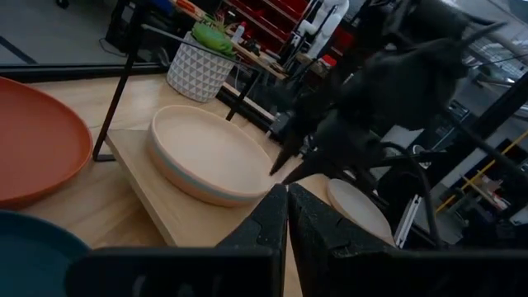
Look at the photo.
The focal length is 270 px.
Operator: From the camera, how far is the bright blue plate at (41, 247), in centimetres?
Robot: 22.0 cm
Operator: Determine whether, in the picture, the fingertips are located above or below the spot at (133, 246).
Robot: above
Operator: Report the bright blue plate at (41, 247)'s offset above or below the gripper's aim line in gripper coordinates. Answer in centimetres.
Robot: down 9.5 cm
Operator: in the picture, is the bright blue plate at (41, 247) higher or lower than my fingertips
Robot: lower
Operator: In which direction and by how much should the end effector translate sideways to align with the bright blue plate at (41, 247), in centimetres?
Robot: left 19.7 cm
